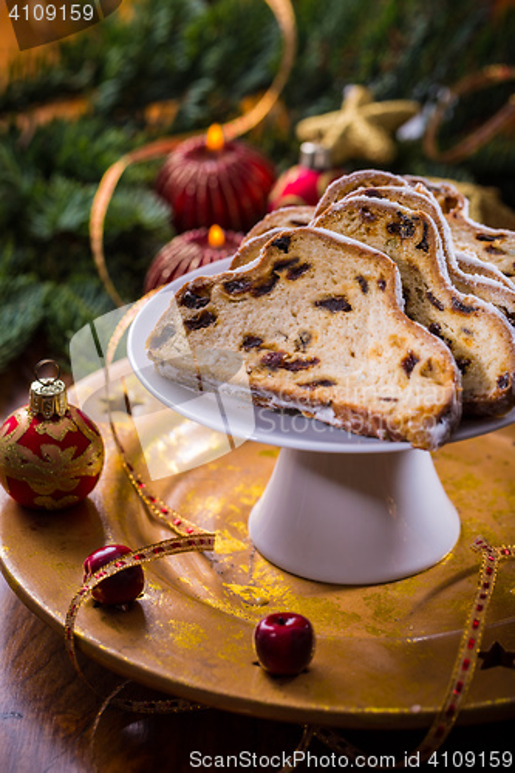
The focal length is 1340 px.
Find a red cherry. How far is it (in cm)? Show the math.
Location: (283, 643)
Opposite edges: (280, 612), (288, 674)
Span in the image = sqrt((288 - 280)**2 + (674 - 612)**2) = 63 px
Physical span ~ 2.3 cm
Distance from the camera = focal length * physical span / span in the image = 1340 * 2.3 / 63 = 48.9 cm
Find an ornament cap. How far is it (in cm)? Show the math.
Location: (48, 393)
Opposite edges: (45, 360), (50, 418)
Span in the image = sqrt((50 - 45)**2 + (418 - 360)**2) = 58 px
Physical span ~ 2.5 cm
Distance from the camera = focal length * physical span / span in the image = 1340 * 2.5 / 58 = 57.8 cm
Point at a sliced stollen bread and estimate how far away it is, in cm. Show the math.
Location: (317, 339)
Opposite edges: (178, 292), (460, 385)
Span in the image = sqrt((460 - 178)**2 + (385 - 292)**2) = 297 px
Physical span ~ 12.0 cm
Distance from the camera = focal length * physical span / span in the image = 1340 * 12.0 / 297 = 54.1 cm
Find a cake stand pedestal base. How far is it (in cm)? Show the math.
Location: (354, 515)
Opposite edges: (249, 518), (458, 517)
Span in the image = sqrt((458 - 249)**2 + (518 - 517)**2) = 209 px
Physical span ~ 9.1 cm
Distance from the camera = focal length * physical span / span in the image = 1340 * 9.1 / 209 = 58.3 cm
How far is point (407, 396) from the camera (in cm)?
51.5
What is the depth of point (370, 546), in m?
0.58
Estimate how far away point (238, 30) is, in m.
0.95
